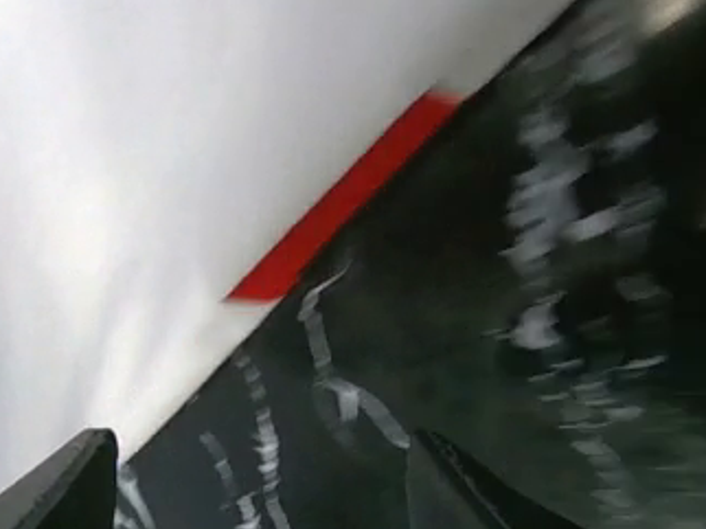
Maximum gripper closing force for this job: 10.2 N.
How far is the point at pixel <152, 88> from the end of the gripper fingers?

7.9 cm

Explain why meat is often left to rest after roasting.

Resting lets the juices settle and redistribute, so the meat stays moist when it is cut.

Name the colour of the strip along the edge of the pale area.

Red

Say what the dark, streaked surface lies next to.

A smooth white surface

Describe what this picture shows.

A tilted, blurry close-up shows a smooth white surface with a red strip along its edge, beside a dark, glossy surface with pale streaky marks, and dark gripper tips at the bottom.

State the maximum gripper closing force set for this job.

The maximum gripper closing force is 10.2 N.

